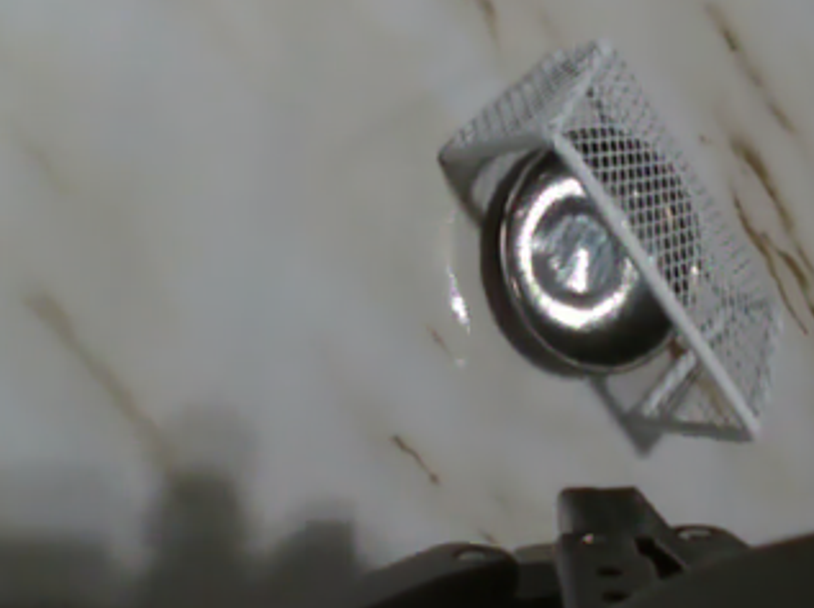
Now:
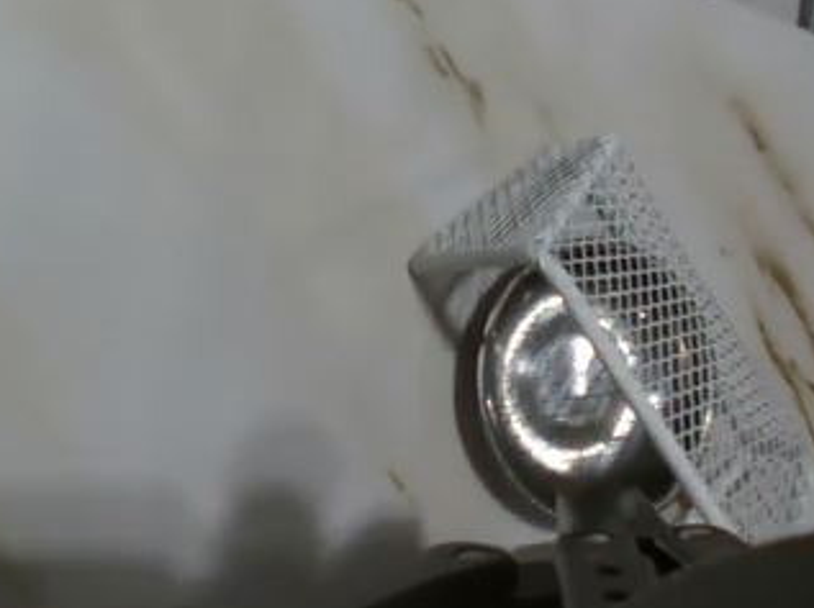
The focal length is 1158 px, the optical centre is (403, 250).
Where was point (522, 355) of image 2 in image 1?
[538, 229]
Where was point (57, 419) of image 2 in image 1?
[163, 288]
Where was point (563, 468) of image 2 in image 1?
[577, 325]
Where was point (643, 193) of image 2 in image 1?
[634, 87]
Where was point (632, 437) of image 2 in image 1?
[631, 297]
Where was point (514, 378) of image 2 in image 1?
[532, 249]
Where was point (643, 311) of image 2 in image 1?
[637, 185]
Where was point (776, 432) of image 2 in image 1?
[750, 288]
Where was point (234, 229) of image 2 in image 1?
[294, 129]
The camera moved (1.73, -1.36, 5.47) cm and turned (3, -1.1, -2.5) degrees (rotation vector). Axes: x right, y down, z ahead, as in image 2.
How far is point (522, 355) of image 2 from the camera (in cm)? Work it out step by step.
Match in image 1: (538, 229)
Lens distortion: small
Without the rotation = (538, 229) rotated by (-3, 1.1, 2.5) degrees = (560, 296)
Shift in y = 296 − 355 = -59 px
Pixels from centre = 296 − 250 = 46 px
Depth = (focal length × move down − pixels from centre × move ahead) / shift = (1158 × (-1.36) − 46 × 5.47) / (-59) = (-1574.88 − 251.62) / (-59) = -1826.5 / (-59) = 31.0 cm
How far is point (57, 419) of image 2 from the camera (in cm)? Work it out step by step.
Match in image 1: (163, 288)
Lens distortion: small
Without the rotation = (163, 288) rotated by (-3, 1.1, 2.5) degrees = (183, 339)
Shift in x = 183 − 57 = 126 px
Pixels from centre = 183 − 403 = -220 px
Depth = (focal length × move right − pixels from centre × move ahead) / shift = (1158 × 1.73 − (-220) × 5.47) / 126 = (2003.34 − (-1203.4)) / 126 = 3206.74 / 126 = 25.5 cm
